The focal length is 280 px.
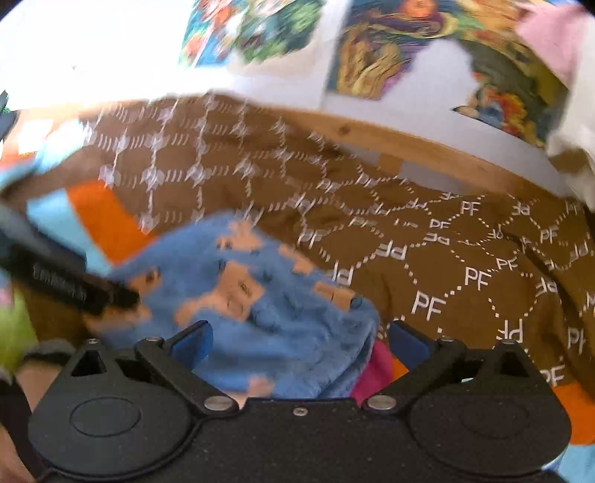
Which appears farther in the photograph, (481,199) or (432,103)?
(432,103)

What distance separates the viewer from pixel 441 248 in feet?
0.949

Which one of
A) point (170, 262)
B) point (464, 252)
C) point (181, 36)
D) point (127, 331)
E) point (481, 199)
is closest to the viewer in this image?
point (127, 331)

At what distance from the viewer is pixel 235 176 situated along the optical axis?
373 millimetres

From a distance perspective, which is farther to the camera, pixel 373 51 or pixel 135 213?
pixel 373 51

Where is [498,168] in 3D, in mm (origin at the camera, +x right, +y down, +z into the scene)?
(372, -166, 409)

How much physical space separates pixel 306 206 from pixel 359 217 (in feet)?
0.241

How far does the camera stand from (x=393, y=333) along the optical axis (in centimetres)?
12.1

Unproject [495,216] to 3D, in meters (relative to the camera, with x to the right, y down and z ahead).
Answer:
(0.311, -0.065, 0.365)

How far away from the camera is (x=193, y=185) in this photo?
0.356 m

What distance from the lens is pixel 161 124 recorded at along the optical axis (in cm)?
37.8

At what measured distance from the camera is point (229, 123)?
45.5 centimetres

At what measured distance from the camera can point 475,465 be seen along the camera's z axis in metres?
0.032

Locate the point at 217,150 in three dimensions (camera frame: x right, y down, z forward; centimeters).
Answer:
(-13.4, -16.8, 40.3)

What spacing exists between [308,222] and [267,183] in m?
0.085

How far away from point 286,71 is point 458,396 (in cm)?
71.4

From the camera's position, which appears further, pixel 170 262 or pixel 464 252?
pixel 464 252

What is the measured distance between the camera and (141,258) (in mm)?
207

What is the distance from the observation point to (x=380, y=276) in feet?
0.881

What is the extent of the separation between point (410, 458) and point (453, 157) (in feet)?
1.750

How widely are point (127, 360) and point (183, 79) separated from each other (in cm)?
92.1

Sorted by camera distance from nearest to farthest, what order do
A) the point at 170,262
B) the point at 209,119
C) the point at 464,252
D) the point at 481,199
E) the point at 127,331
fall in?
1. the point at 127,331
2. the point at 170,262
3. the point at 464,252
4. the point at 481,199
5. the point at 209,119

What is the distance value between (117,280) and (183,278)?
0.057 m
